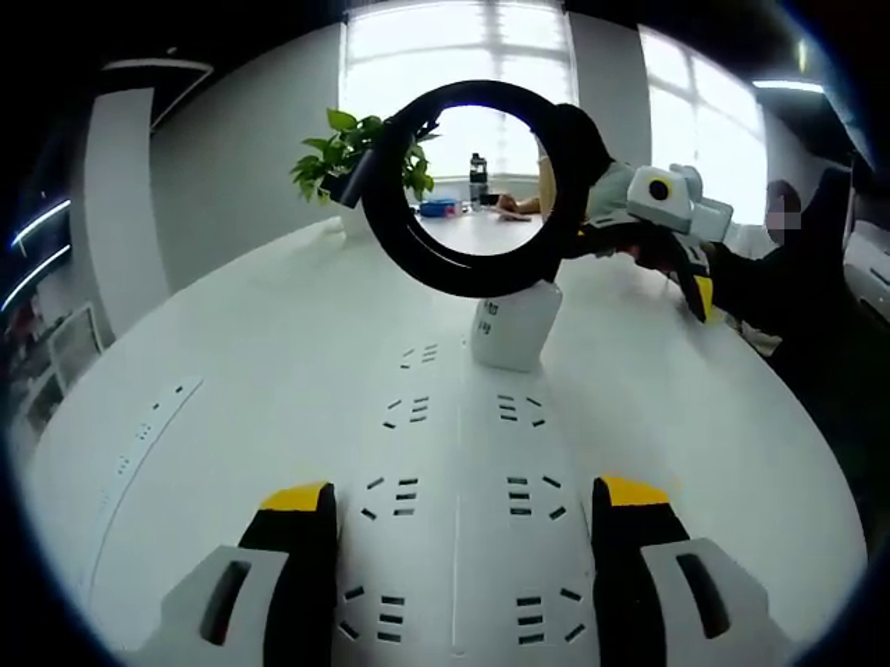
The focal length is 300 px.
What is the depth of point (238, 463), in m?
0.13
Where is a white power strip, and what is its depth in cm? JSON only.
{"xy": [456, 459], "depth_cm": 10.0}
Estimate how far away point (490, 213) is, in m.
0.95
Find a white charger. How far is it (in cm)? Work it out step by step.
Location: (515, 328)
Edges: (476, 313), (550, 332)
Span in the image = sqrt((550 - 476)**2 + (332 - 313)**2) = 76 px
Actual span ~ 3.7 cm
Distance = focal length * actual span / span in the image = 300 * 3.7 / 76 = 14.6 cm
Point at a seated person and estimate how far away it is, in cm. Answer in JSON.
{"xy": [584, 153], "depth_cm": 8.5}
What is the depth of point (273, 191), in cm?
173.5
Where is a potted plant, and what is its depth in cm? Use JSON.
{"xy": [341, 153], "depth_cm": 56.5}
